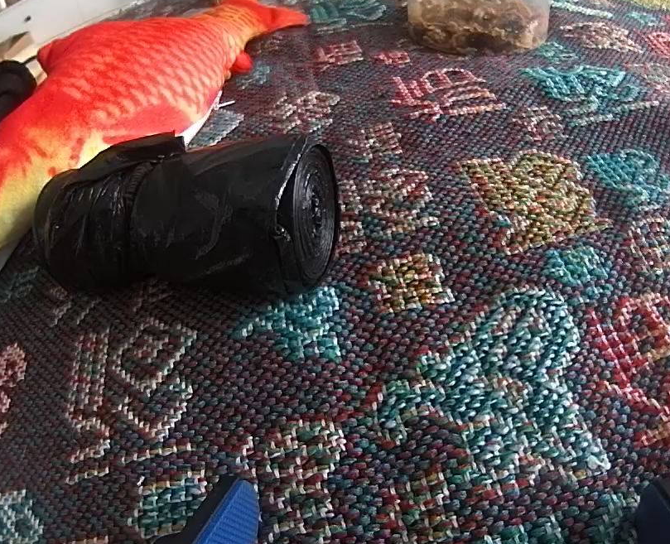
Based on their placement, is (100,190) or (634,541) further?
(100,190)

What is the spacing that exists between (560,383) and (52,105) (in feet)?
0.72

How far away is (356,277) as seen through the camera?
16.1 centimetres

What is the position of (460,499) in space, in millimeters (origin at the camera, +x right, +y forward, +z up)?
(28, 107, -52)

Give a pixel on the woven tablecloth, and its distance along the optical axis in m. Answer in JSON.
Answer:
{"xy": [531, 310], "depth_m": 0.138}

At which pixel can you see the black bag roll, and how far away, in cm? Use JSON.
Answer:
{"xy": [192, 209], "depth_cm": 13.8}

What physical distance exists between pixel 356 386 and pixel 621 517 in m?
0.08

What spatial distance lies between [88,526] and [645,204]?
20.9cm

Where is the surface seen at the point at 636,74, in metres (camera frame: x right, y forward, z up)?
(0.153, 0.225, 0.112)

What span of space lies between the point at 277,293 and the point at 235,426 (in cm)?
4.5

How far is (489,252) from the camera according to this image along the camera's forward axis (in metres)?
0.16

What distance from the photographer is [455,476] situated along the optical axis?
0.365 ft

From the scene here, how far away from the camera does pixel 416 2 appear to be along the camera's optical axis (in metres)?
0.27

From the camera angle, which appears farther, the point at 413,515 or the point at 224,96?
the point at 224,96

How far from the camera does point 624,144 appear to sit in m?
0.19

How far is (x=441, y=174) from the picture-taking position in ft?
0.61

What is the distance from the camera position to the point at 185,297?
17.2cm

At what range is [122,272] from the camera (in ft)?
0.53

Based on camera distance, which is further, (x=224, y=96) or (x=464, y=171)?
(x=224, y=96)
